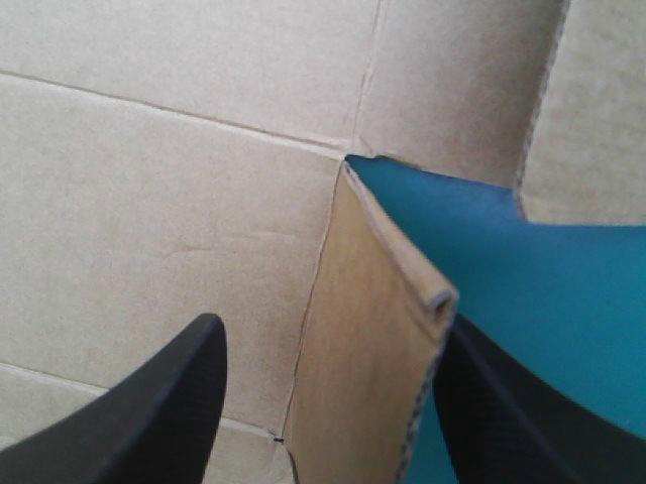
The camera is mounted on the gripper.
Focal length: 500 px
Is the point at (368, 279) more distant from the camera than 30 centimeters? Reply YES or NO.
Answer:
NO.
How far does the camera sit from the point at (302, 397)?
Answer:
15.1 centimeters.
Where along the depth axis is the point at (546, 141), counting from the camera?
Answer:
8.3 centimeters.
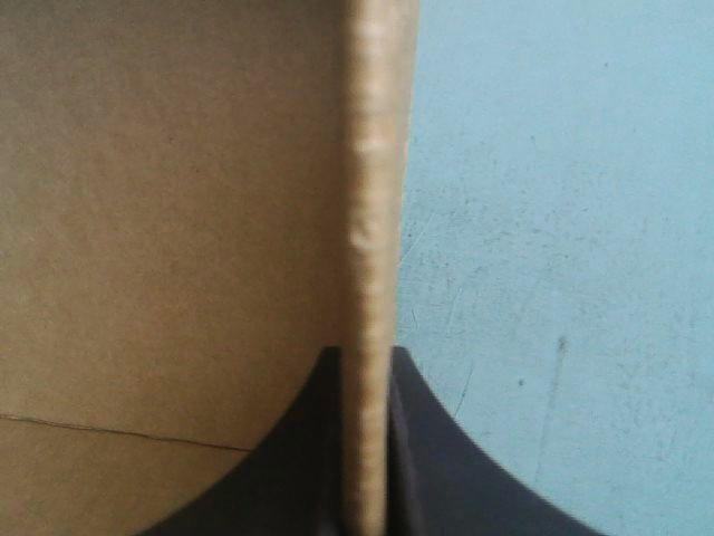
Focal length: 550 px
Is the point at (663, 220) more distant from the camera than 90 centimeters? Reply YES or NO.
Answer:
NO.
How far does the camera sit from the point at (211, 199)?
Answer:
17.3 centimeters.
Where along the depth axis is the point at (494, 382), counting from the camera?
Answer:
34.8 centimeters.
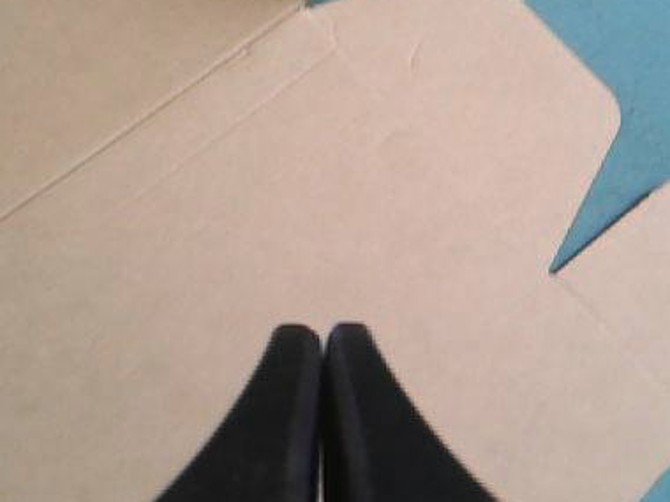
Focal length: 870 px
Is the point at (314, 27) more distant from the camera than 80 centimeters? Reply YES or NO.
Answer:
NO.
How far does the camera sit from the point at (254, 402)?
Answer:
9.7 centimeters.
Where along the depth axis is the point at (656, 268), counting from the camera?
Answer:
44.3 centimeters.
